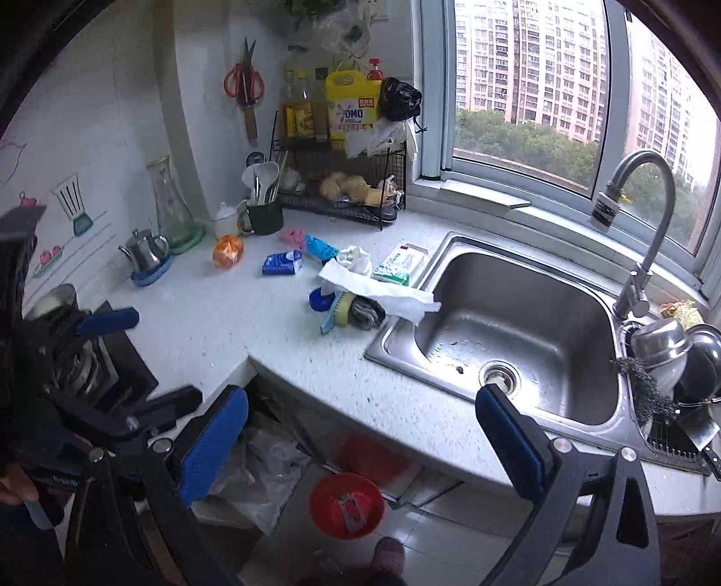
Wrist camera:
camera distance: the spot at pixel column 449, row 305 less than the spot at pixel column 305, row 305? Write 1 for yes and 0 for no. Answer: 0
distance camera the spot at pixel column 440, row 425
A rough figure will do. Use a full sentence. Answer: From the lens, the spot at pixel column 440, row 425 is about 31cm away.
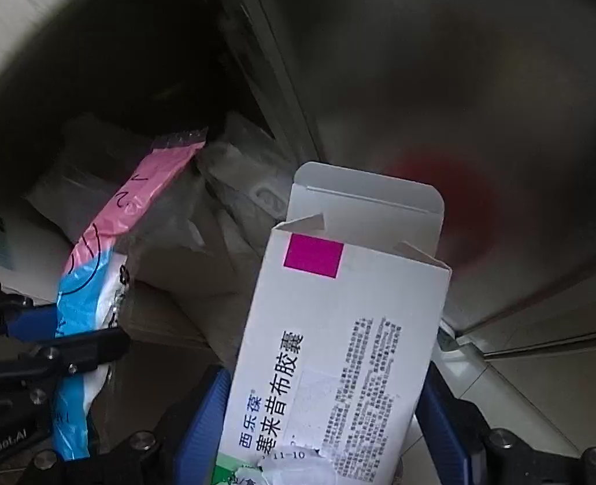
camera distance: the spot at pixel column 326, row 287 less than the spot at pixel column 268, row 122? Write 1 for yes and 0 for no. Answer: 1
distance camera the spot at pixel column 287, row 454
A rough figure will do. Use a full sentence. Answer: From the lens, the spot at pixel column 287, row 454 is about 8cm away.
